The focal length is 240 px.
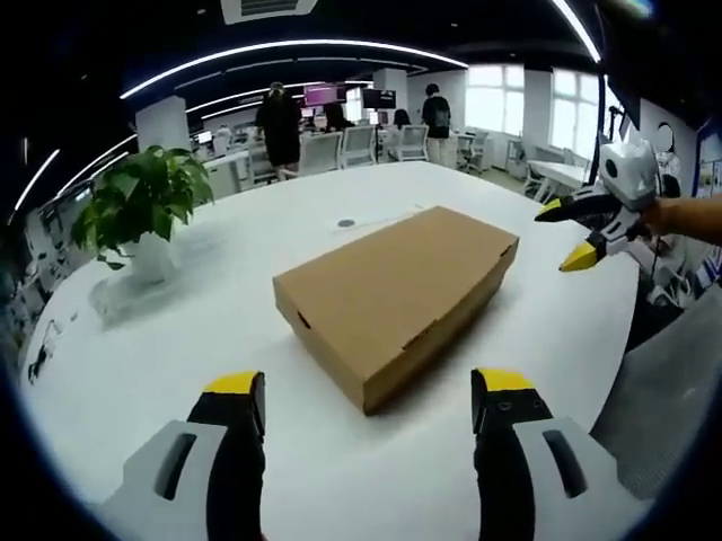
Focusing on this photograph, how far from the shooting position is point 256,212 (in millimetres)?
663

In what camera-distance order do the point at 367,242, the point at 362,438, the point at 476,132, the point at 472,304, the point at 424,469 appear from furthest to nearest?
the point at 476,132 → the point at 367,242 → the point at 472,304 → the point at 362,438 → the point at 424,469

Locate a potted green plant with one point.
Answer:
(141, 203)

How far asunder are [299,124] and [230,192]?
1218mm

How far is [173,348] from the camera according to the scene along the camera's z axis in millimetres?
256

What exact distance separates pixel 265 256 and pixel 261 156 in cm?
274.2

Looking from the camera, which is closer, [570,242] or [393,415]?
[393,415]

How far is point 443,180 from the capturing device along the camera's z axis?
854 mm

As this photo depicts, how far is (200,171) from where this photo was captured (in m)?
0.424

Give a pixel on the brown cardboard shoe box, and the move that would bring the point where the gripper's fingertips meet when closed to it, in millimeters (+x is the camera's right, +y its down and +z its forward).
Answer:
[397, 295], offset (28, -25, 93)

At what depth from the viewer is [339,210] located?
0.625 m

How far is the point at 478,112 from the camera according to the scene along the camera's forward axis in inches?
164.09

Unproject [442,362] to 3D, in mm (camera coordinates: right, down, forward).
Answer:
(85, 109, 252)

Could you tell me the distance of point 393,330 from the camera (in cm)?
18.4

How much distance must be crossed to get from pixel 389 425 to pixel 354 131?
2872 millimetres

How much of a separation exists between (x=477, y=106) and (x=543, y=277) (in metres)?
5.714

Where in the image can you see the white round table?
(169, 361)

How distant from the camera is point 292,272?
25.1cm

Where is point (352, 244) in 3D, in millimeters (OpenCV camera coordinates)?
(-21, -30, 294)

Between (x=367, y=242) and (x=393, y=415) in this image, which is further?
(x=367, y=242)
